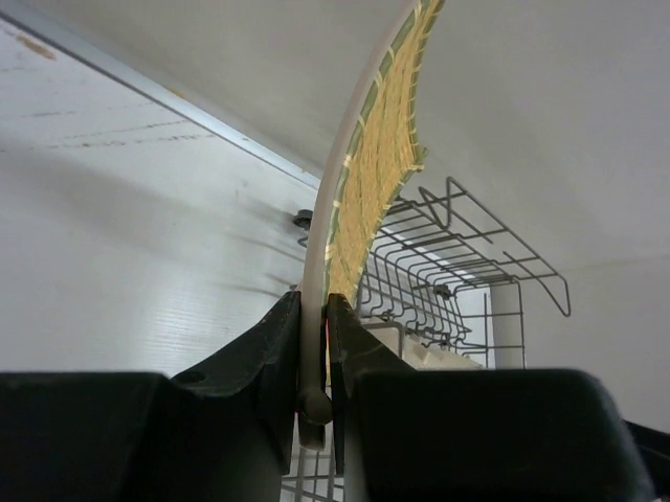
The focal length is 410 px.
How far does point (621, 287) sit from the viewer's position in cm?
93.8

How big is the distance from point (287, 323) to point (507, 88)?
450 mm

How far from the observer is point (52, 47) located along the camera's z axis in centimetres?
38.7

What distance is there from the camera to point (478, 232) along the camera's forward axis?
552 mm

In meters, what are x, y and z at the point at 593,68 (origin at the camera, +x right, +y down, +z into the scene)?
(0.266, -0.196, 0.420)

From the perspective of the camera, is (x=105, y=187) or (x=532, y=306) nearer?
(x=105, y=187)

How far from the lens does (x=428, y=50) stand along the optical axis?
1.348 ft

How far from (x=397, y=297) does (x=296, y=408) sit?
1.935 ft

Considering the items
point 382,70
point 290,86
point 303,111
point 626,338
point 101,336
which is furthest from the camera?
point 626,338

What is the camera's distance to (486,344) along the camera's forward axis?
0.989 meters

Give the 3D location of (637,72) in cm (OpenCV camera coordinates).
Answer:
(31.3, -19.3, 42.3)

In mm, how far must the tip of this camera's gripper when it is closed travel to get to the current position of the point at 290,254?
421

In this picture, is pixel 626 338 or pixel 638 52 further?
pixel 626 338

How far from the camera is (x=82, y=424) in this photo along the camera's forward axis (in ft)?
0.104

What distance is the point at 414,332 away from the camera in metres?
0.706

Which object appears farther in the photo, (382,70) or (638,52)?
(638,52)

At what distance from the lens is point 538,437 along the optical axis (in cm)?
3.1

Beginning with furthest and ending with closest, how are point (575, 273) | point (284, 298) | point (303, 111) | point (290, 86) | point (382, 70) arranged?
point (575, 273)
point (303, 111)
point (290, 86)
point (382, 70)
point (284, 298)

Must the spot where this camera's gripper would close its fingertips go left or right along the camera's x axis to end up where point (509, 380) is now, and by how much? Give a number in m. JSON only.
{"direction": "right", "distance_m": 0.020}

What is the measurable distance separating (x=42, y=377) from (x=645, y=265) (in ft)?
3.742

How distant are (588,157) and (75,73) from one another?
24.93 inches

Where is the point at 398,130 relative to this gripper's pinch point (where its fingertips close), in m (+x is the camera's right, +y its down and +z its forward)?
(0.037, -0.081, 0.060)

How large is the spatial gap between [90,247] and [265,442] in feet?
1.249

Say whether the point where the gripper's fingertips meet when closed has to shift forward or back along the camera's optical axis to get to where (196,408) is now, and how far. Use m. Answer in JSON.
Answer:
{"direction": "back", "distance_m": 0.105}

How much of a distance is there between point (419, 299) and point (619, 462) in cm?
73.7

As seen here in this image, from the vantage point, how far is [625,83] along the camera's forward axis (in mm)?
436

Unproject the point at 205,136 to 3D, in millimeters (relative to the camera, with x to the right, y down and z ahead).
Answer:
(-160, -147, 497)
